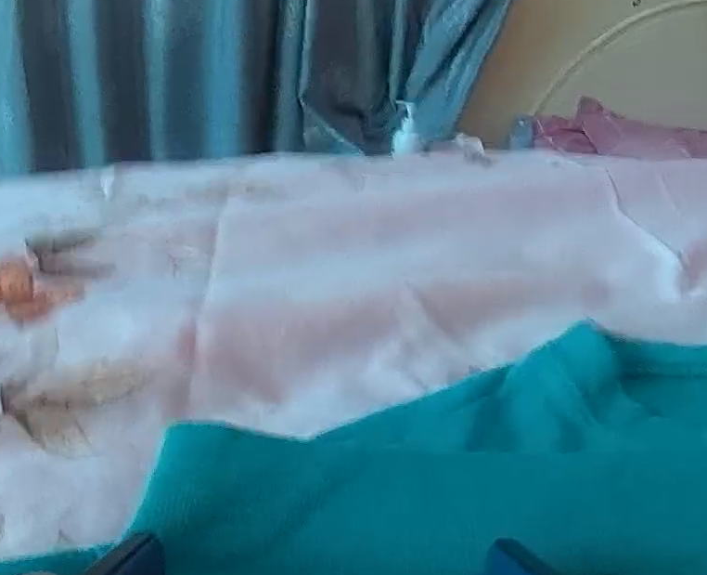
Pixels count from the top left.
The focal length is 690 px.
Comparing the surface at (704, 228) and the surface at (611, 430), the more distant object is the surface at (704, 228).
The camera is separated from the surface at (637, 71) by 5 feet.
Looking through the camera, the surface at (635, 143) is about 5 feet away.
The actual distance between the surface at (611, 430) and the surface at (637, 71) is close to 5 feet.
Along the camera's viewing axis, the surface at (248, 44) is 4 feet out.
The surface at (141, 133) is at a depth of 5 feet.
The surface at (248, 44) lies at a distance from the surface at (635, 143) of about 3 feet.
